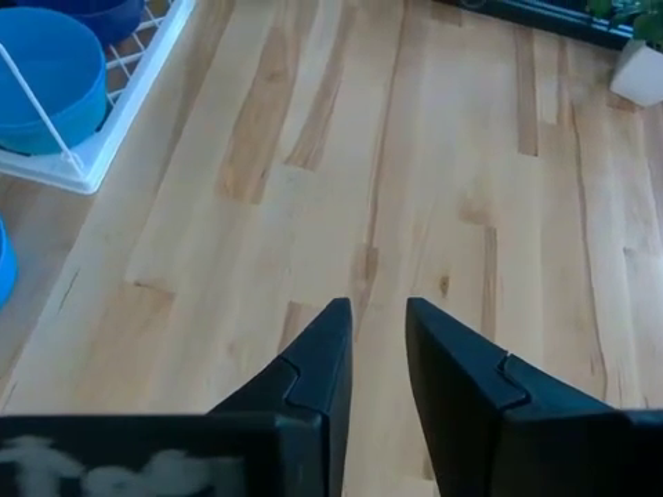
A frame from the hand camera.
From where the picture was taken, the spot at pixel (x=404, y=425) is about 13.2 inches away.
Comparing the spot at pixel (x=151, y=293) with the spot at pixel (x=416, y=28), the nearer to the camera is the spot at pixel (x=151, y=293).
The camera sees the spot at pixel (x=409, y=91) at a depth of 18.7 inches.
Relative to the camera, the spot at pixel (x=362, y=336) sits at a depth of 14.2 inches.
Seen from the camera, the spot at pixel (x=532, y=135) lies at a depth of 18.6 inches.
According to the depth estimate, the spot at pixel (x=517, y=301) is 15.4 inches from the camera.
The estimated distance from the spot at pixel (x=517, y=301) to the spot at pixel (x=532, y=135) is 7.6 inches.
